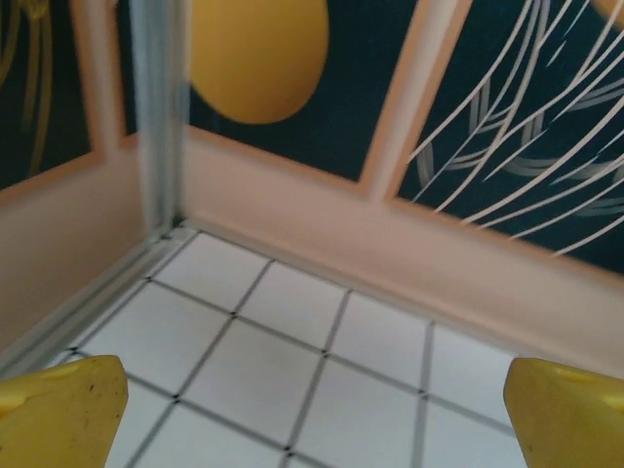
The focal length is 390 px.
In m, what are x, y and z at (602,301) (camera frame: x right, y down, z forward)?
(0.309, 0.069, 0.404)

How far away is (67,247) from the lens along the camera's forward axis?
1.219 feet

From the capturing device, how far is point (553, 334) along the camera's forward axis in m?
0.437

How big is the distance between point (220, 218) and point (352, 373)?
0.260 meters

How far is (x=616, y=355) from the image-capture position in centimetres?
42.6

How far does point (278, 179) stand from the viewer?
0.455 meters

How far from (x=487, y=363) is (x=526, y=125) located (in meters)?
0.245

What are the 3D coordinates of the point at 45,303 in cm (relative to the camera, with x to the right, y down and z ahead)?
(-24.6, 6.3, 35.4)

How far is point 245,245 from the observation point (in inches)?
19.05

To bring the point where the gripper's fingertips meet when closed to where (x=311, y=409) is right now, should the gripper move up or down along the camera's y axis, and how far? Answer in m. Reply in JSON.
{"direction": "down", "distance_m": 0.114}

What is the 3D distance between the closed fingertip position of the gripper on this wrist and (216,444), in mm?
245

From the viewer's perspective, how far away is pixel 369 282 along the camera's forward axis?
47.0cm

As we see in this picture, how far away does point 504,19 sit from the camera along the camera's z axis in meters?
0.309

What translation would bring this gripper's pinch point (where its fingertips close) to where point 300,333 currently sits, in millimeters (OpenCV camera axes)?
(-11, 65, 298)

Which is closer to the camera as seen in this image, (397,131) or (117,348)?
(117,348)

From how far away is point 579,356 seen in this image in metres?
0.437

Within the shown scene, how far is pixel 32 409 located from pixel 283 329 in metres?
0.334

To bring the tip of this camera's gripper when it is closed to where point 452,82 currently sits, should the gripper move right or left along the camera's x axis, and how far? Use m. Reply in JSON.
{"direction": "right", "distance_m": 0.127}

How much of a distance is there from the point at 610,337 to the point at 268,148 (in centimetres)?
43.3

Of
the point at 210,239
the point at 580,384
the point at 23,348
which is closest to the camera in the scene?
the point at 580,384

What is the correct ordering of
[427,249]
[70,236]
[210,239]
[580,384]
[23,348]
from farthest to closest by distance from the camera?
[210,239] → [427,249] → [70,236] → [23,348] → [580,384]

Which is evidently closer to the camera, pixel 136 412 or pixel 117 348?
pixel 136 412

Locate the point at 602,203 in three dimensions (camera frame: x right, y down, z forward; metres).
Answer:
(0.273, -0.031, 0.358)

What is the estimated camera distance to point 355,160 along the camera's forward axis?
41.4cm

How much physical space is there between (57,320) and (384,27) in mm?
395

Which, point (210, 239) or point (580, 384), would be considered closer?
point (580, 384)

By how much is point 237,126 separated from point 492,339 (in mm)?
379
